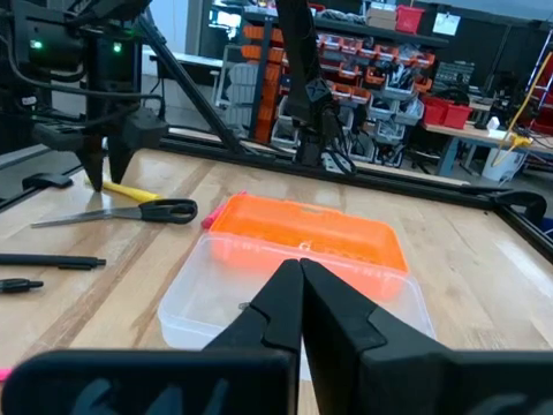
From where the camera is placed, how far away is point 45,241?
38.2 cm

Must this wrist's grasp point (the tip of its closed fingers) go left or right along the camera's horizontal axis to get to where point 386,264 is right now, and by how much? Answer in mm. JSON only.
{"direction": "right", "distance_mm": 120}

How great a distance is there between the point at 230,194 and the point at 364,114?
181.8 centimetres

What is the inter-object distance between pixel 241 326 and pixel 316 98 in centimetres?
62.3

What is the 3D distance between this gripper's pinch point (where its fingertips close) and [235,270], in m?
0.291

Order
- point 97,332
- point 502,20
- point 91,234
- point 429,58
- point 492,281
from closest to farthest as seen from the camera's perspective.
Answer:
point 97,332 → point 91,234 → point 492,281 → point 429,58 → point 502,20

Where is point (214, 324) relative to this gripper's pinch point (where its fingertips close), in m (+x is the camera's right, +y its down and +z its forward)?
(-0.059, 0.080, 0.205)

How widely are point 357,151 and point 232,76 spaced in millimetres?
1085

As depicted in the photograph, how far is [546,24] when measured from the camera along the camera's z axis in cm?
356.4

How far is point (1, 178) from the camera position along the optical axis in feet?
7.494

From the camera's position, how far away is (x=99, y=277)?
0.347 metres

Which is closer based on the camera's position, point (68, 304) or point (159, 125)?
point (68, 304)

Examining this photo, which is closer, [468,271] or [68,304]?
[68,304]

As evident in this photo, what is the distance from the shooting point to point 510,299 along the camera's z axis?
0.440 metres

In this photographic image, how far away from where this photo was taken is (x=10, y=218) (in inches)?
16.21

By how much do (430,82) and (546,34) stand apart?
2.382m

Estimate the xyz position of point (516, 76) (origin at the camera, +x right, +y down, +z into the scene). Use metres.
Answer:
(2.306, -1.258, 3.656)

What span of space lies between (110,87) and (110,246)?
0.193 m

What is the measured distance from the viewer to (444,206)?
2.271 ft

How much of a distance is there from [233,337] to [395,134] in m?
2.299

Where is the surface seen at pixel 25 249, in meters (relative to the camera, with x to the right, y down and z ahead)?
(-0.253, 0.042, 0.364)

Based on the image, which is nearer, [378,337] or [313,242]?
[378,337]

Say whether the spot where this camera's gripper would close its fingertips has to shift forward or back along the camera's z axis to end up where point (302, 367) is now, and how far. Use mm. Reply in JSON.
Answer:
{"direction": "forward", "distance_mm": 161}

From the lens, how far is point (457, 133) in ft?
7.059

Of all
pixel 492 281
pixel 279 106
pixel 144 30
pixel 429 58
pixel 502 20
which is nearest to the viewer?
pixel 492 281

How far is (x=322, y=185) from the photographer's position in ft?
2.273

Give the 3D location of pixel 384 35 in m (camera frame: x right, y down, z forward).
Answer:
(0.577, -0.927, 2.026)
